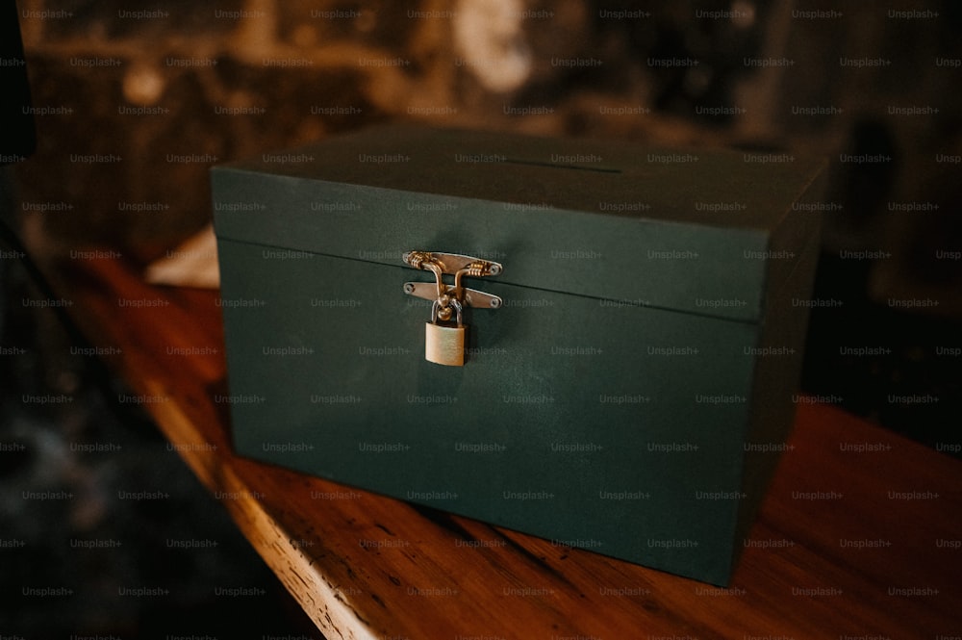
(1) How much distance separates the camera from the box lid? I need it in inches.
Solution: 23 inches.
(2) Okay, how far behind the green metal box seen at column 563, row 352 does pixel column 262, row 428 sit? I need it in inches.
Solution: 4 inches.
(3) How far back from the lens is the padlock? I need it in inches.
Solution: 24 inches.
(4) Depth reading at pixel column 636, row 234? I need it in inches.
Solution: 23 inches.
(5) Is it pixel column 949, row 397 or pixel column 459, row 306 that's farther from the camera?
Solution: Pixel column 949, row 397.
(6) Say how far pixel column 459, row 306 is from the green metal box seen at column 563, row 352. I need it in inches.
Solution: 2 inches.
